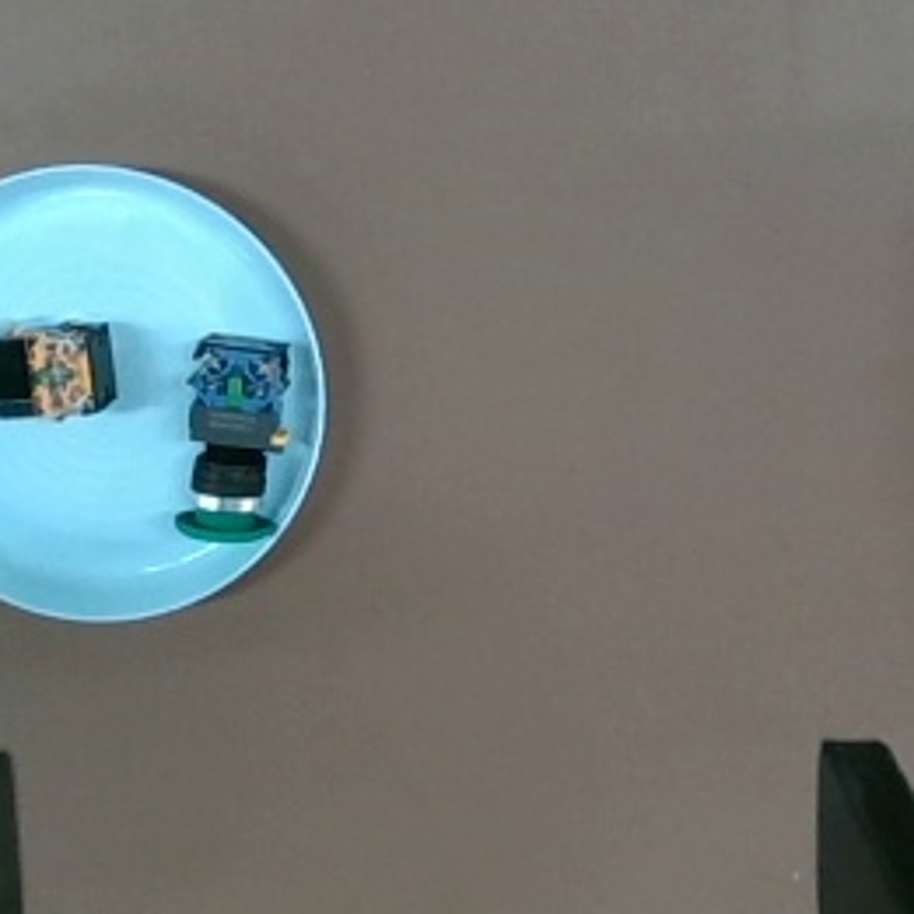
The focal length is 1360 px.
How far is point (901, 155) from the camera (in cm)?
54.0
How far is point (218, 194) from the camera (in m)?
0.544
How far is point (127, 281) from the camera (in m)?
0.544
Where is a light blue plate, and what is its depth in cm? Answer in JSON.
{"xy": [47, 509], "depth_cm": 55.2}
